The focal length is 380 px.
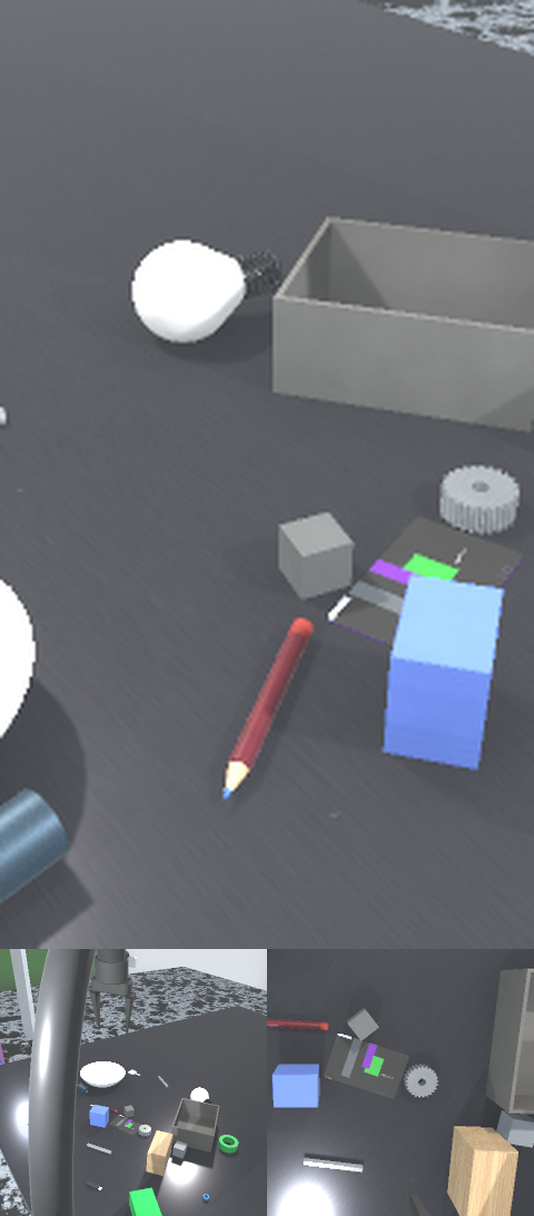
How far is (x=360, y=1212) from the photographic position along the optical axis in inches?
18.95

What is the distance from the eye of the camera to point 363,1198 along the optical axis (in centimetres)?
47.7

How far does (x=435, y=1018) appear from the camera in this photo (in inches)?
17.06

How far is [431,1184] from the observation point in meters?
0.487

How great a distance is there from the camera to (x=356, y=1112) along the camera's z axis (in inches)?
17.57
